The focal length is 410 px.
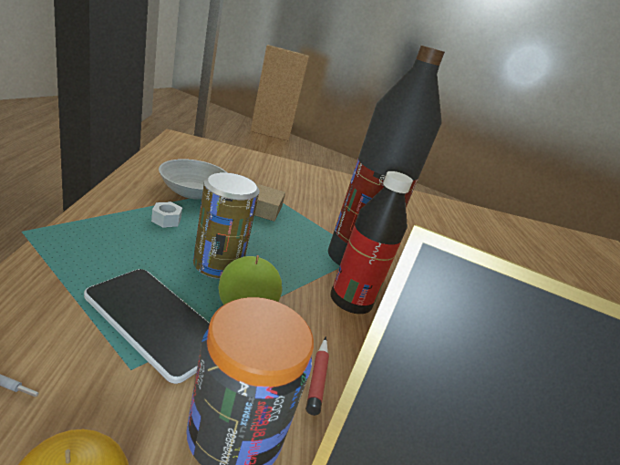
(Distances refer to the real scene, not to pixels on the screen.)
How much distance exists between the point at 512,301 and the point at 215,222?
1.052 feet

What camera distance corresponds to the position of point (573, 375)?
0.862 ft

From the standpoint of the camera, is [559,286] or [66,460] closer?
[66,460]

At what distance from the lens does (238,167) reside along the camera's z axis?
0.857 metres

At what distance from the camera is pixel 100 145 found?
1480 mm

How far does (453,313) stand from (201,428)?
0.197 m

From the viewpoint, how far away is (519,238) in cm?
91.3

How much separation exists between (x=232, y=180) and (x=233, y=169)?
364mm

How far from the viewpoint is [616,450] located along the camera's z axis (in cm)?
25.9

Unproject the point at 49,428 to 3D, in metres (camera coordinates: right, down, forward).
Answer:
(-0.201, 0.152, 0.306)

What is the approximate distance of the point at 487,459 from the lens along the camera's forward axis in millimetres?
274

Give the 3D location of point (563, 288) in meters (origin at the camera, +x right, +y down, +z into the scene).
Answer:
(0.157, 0.035, 0.264)

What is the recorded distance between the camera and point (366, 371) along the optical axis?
29.0cm

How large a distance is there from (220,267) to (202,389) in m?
0.235

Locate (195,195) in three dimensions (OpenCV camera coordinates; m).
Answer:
(-0.186, -0.060, 0.659)

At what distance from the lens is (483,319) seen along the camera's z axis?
273mm

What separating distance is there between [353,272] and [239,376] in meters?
0.271

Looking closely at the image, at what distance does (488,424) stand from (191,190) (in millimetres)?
517

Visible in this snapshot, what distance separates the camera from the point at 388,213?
1.550ft
